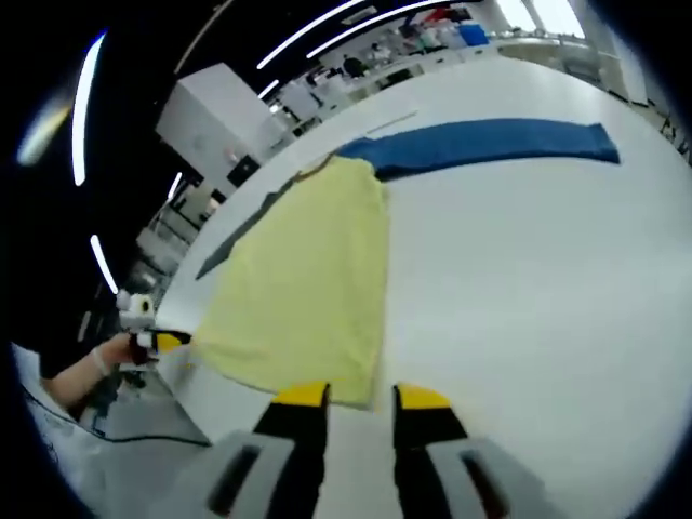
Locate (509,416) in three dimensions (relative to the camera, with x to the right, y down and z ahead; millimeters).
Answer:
(74, 67, 77)

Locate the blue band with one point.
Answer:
[487,141]

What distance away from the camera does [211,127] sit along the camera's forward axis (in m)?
1.91

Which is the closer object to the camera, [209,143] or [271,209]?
[271,209]

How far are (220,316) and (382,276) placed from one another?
28.5 centimetres

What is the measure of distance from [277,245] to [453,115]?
1.125ft

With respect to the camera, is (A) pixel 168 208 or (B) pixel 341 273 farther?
(A) pixel 168 208

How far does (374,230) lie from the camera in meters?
0.20

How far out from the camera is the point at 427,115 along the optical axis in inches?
12.31

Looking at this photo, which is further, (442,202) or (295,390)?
(442,202)

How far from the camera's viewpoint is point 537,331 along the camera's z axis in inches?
3.56

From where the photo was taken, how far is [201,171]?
2442 mm

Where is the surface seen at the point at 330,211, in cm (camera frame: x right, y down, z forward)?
(-3.4, -8.4, 27.2)

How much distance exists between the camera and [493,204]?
0.15 metres

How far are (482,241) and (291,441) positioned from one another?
157 mm

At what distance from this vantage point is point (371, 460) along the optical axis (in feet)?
0.33

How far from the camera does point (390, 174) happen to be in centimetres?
25.1

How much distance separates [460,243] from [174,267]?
20.058ft

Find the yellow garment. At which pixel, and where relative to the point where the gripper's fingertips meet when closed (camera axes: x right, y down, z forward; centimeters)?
[303,287], offset (-6.5, -4.7, 9.2)
